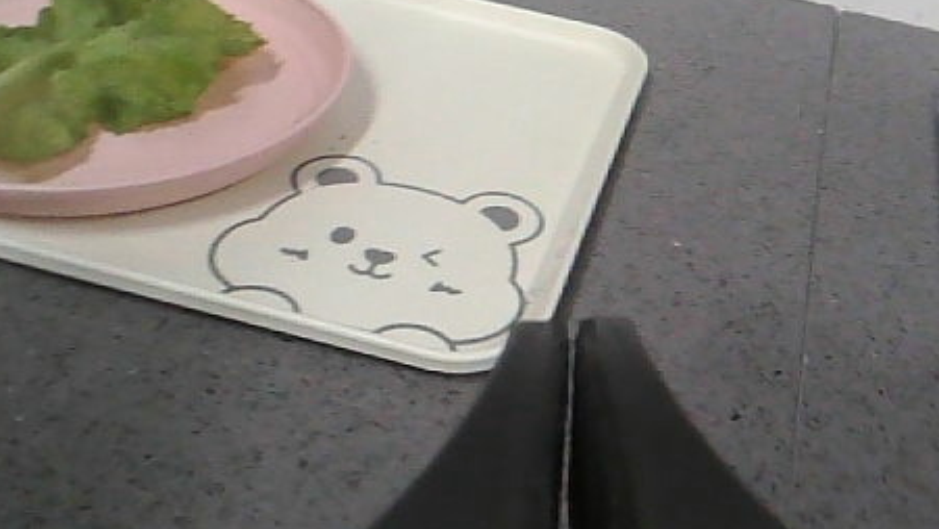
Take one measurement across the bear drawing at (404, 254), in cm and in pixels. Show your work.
True size ≈ 10.4 cm
Edges: (252, 217), (515, 281)
Apparent size = sqrt((515 - 252)^2 + (281 - 217)^2) = 271 px
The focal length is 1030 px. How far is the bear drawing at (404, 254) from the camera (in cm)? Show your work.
Depth = focal length * true size / apparent size = 1030 * 10.4 / 271 = 39.5 cm
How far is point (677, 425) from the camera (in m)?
0.091
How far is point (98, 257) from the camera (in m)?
0.363
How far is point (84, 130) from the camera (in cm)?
40.8
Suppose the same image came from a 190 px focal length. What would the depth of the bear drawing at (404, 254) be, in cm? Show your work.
Depth = focal length * true size / apparent size = 190 * 10.4 / 271 = 7.3 cm
